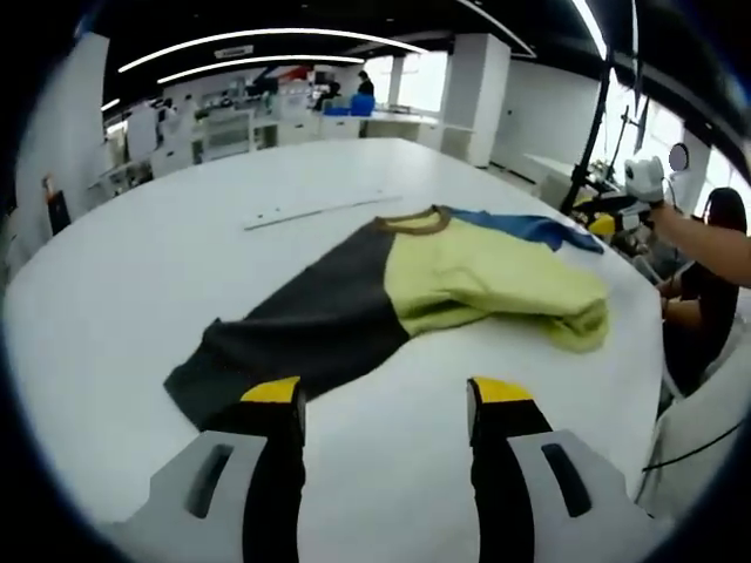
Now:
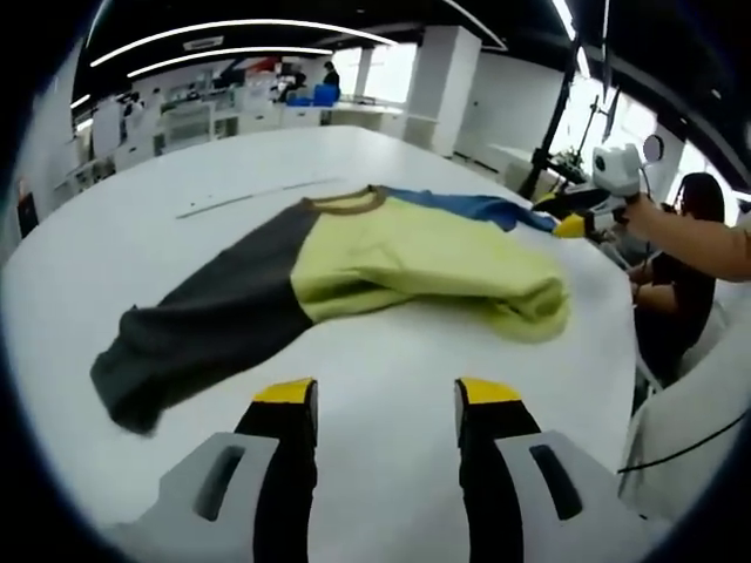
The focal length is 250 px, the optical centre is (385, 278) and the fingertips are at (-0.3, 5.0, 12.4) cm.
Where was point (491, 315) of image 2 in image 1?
[550, 330]
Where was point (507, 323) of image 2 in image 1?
[562, 337]
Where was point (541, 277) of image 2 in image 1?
[590, 297]
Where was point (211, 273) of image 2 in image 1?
[300, 289]
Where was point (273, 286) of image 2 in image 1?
[367, 304]
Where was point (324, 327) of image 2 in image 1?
[419, 341]
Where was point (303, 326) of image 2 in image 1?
[400, 341]
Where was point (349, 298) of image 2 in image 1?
[438, 315]
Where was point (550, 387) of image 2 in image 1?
[592, 394]
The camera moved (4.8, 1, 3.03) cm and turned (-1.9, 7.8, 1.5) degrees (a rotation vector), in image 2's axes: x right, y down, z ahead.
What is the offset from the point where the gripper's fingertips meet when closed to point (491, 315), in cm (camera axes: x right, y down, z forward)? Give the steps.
In image 1: (550, 330)
Lens distortion: too large to triangulate
Estimated depth ~ 22.4 cm
Right of the camera ~ 10.2 cm
Down from the camera ~ 3.6 cm
From the fingertips = (right, down, depth) - fingertips = (10.2, 3.6, 22.4) - (-0.3, 5.0, 12.4) = (10.5, -1.4, 10.0) cm
Between the fingers? no
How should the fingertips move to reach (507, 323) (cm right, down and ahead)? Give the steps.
In image 1: (562, 337)
Lens distortion: too large to triangulate
Estimated depth ~ 21.3 cm
Right of the camera ~ 11.5 cm
Down from the camera ~ 4.2 cm
From the fingertips = (right, down, depth) - fingertips = (11.5, 4.2, 21.3) - (-0.3, 5.0, 12.4) = (11.8, -0.8, 8.9) cm
Between the fingers? no
